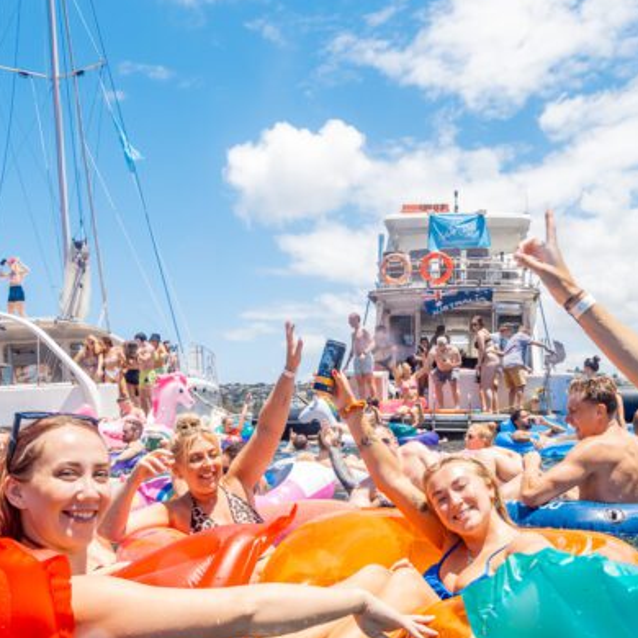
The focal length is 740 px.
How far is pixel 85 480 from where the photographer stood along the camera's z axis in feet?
6.58

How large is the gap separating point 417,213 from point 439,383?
11.8 meters

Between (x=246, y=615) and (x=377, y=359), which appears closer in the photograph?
(x=246, y=615)

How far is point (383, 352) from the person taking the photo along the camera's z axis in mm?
23171

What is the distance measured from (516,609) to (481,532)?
1.53 m

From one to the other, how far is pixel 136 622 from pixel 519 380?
1494 cm

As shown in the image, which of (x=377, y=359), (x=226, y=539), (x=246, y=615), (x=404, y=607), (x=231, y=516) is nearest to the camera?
(x=246, y=615)

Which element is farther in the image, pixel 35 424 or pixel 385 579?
pixel 385 579

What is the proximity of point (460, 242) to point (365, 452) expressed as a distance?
2052 centimetres

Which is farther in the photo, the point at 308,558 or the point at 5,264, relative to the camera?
the point at 5,264

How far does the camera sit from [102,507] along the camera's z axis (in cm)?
206

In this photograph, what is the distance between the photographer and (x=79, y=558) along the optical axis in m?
2.11

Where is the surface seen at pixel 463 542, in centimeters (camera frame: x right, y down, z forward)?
(69, 107, 340)

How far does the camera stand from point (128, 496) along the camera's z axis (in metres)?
4.43

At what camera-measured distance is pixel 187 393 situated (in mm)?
13676

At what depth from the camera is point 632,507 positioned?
18.0 feet

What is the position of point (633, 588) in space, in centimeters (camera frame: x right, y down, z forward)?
(69, 59, 150)

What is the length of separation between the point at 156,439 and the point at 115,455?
1.51 metres

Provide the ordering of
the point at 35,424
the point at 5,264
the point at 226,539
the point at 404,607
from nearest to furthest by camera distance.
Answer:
the point at 35,424
the point at 404,607
the point at 226,539
the point at 5,264

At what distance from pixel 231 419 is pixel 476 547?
14.3 m

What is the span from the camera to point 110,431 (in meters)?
12.1

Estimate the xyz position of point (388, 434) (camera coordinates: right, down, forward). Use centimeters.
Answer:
(85, 141, 888)

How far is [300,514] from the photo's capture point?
4.27m
